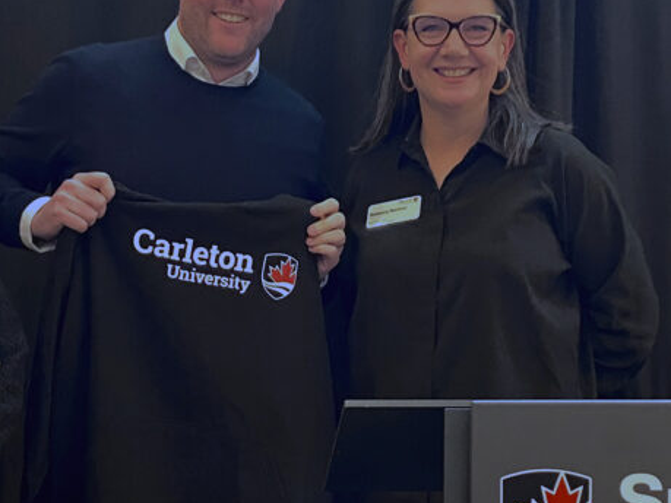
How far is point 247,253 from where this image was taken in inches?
83.1

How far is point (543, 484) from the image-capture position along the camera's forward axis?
53.5 inches

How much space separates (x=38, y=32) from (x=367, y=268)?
0.93m

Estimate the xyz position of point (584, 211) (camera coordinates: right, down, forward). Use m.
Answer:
(0.43, -0.07, 2.12)

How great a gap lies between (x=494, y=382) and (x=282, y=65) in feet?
2.99

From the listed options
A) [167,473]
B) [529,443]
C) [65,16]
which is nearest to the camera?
[529,443]

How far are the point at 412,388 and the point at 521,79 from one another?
59 centimetres

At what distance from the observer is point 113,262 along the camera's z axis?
83.3 inches

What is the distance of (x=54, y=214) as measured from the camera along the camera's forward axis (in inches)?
82.0

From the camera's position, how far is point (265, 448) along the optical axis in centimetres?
209

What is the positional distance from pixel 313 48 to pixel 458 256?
2.42ft

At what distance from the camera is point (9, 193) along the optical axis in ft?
7.10

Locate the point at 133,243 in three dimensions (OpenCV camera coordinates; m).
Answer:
(-0.35, -0.01, 2.11)

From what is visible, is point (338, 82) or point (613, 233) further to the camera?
point (338, 82)

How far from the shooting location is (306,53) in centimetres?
261

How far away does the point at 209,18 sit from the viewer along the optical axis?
87.8 inches

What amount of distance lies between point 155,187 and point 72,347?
1.05 ft

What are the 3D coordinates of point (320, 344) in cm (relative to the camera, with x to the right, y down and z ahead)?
(-3, 16, 213)

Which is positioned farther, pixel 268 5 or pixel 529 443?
pixel 268 5

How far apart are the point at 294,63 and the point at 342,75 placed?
11cm

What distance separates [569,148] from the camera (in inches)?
85.4

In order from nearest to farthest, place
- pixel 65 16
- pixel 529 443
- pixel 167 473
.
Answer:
pixel 529 443 < pixel 167 473 < pixel 65 16

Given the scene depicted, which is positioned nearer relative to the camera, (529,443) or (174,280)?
(529,443)
